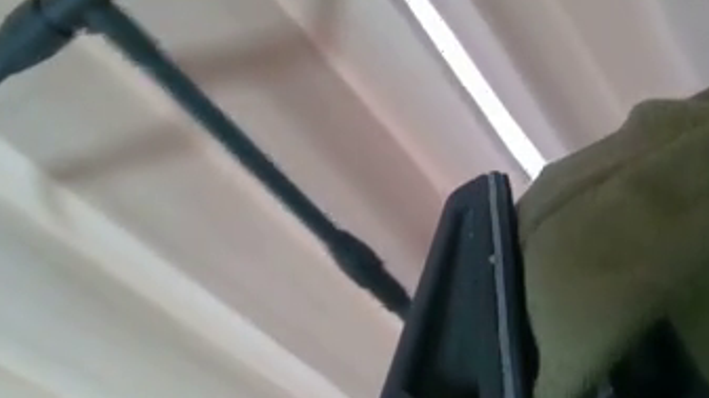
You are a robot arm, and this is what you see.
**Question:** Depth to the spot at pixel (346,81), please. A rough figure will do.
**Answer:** 772 mm.

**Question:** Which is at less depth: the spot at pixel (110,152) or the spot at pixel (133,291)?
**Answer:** The spot at pixel (110,152).

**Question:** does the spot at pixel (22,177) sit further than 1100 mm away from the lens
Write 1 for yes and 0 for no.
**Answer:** 0

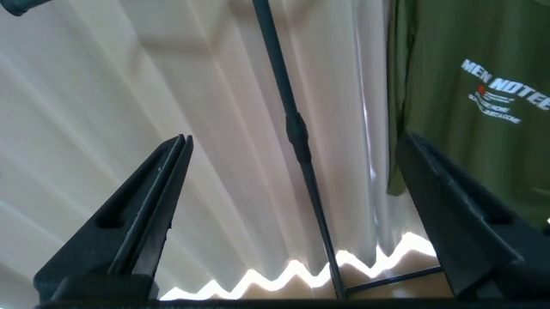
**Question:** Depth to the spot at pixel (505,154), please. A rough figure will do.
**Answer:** 536 mm.

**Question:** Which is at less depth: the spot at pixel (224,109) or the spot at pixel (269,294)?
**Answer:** The spot at pixel (224,109).

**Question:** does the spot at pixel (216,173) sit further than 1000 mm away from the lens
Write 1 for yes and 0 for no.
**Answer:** 0

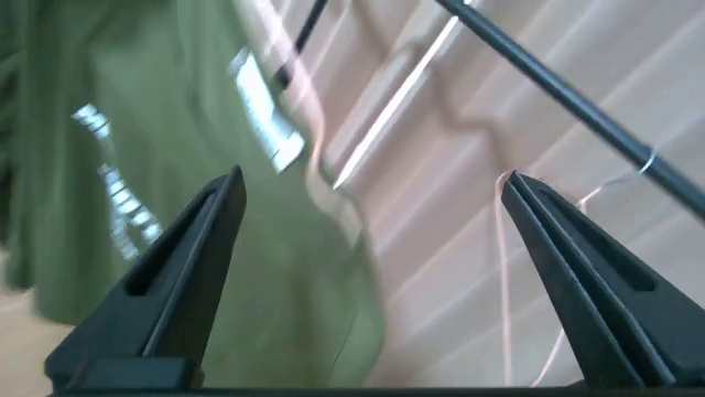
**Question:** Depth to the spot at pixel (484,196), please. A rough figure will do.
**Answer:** 703 mm.

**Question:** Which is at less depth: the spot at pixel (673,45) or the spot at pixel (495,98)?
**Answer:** The spot at pixel (673,45).

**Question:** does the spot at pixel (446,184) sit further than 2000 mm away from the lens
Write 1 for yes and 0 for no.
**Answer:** 0

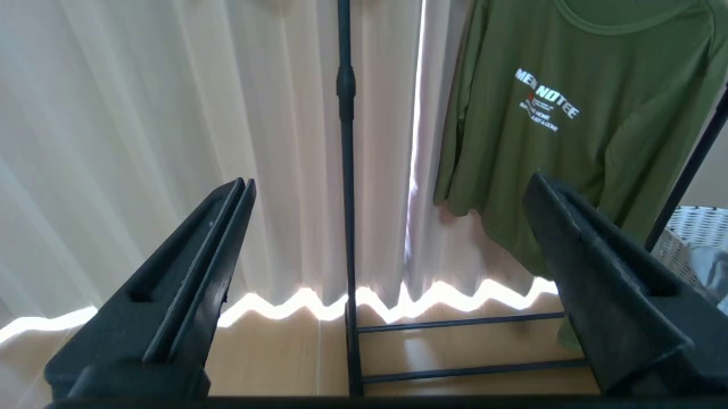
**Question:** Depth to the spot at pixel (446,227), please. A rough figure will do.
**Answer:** 1121 mm.

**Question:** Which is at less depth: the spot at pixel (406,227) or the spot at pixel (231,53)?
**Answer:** The spot at pixel (231,53).

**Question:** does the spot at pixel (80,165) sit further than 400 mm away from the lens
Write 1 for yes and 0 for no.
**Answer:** 1

